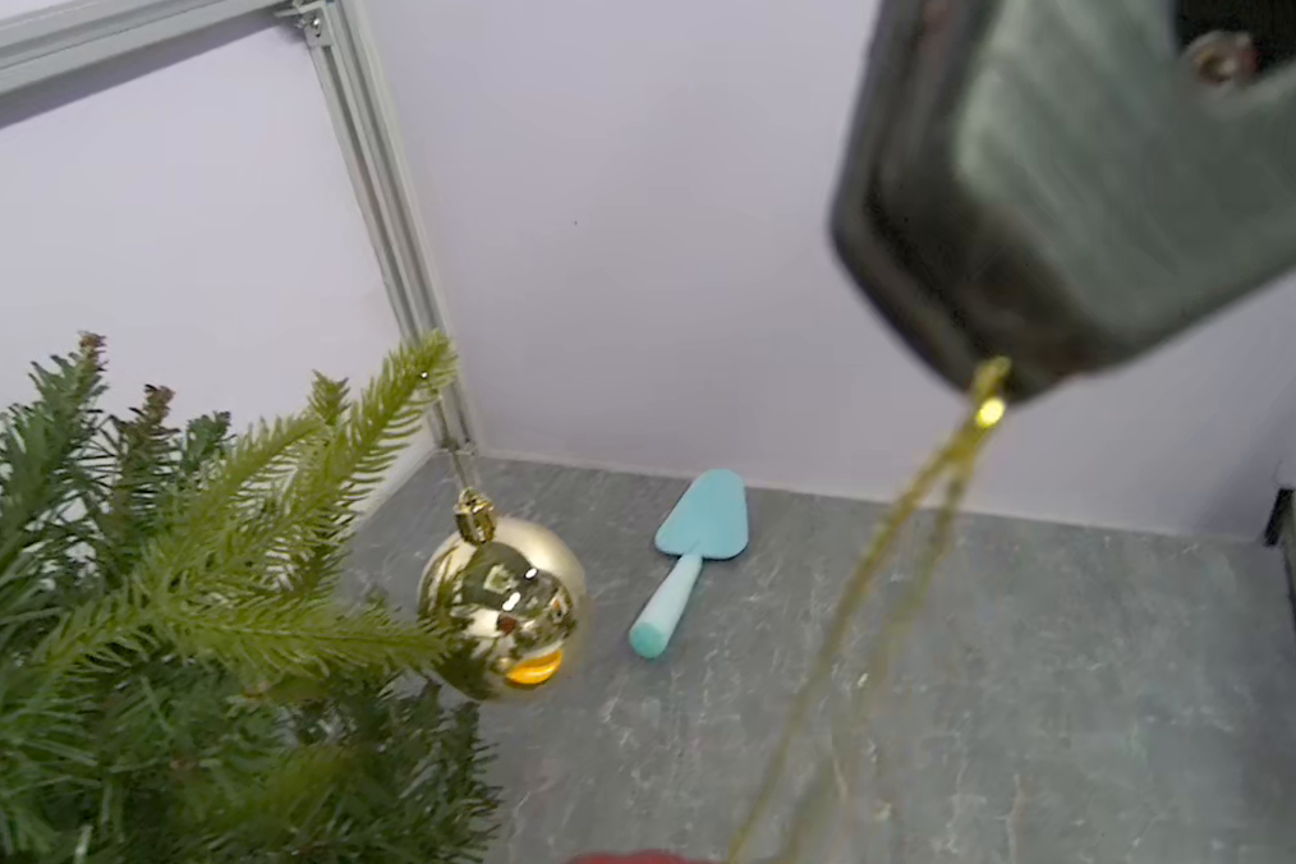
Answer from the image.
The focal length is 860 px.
10 centimeters wide hole, the shiny gold ornament at <499, 586> pass or not
Answer yes or no. yes
Distance of the shiny gold ornament at <499, 586> from the lens? Answer in centimetres. Number only. 27.4
